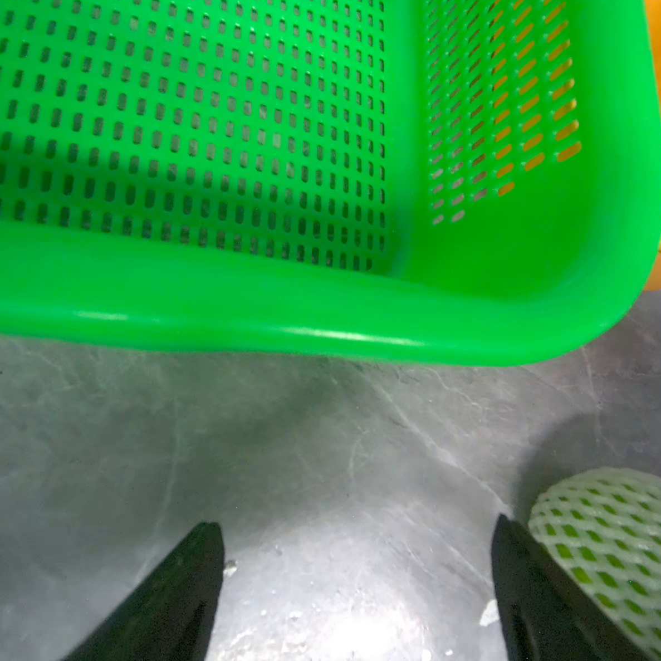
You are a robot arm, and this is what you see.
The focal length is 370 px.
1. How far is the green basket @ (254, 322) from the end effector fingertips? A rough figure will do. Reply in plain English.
I'd put it at 6 cm.
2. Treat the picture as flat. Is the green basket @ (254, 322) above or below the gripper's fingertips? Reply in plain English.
In the picture, the green basket @ (254, 322) is above the gripper's fingertips.
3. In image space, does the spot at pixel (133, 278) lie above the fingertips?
Yes.
